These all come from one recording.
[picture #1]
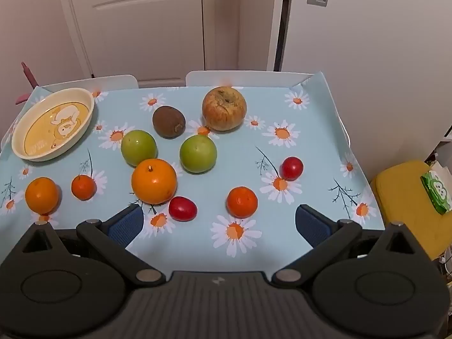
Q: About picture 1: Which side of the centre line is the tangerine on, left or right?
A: Left
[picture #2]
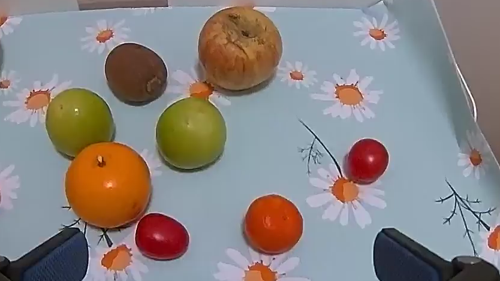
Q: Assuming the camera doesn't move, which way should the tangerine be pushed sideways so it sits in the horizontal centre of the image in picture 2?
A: Right
